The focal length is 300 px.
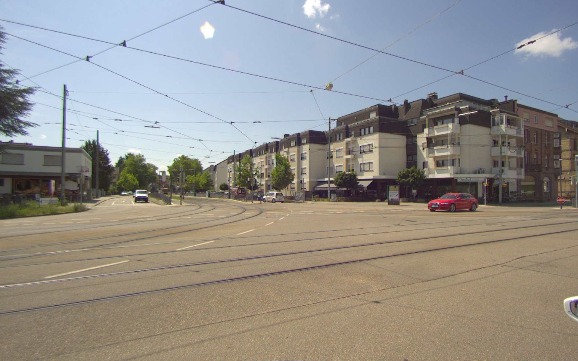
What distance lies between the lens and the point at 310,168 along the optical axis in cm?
5549

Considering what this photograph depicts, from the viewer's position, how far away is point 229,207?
84.4 feet

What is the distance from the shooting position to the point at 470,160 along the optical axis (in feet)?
129

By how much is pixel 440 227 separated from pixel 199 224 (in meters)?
10.2

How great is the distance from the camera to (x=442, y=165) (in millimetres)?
39773

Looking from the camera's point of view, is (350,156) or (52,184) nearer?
(52,184)

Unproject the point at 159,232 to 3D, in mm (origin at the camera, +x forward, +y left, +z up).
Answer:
(10626, 4714, -1717)

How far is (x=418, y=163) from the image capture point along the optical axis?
4534 cm

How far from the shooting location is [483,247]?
7850 mm

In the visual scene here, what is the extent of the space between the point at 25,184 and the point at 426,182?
58942 mm

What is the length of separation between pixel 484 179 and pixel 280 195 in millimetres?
25736

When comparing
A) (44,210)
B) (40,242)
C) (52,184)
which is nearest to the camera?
(40,242)

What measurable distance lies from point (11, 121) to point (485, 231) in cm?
3677

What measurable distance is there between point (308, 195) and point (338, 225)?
115 feet

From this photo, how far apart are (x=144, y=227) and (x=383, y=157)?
39.4 metres

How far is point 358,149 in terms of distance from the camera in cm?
4843

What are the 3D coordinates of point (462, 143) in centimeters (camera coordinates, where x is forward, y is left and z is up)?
(3939, -2279, 494)

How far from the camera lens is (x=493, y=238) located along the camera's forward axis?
379 inches

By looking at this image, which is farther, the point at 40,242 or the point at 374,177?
the point at 374,177

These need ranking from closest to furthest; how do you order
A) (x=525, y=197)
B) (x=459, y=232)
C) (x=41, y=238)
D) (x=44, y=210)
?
(x=41, y=238)
(x=459, y=232)
(x=44, y=210)
(x=525, y=197)

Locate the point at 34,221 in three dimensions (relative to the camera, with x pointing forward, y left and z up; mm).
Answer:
(14579, 12626, -1821)

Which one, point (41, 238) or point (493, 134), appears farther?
point (493, 134)

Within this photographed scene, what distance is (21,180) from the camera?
39.3 meters
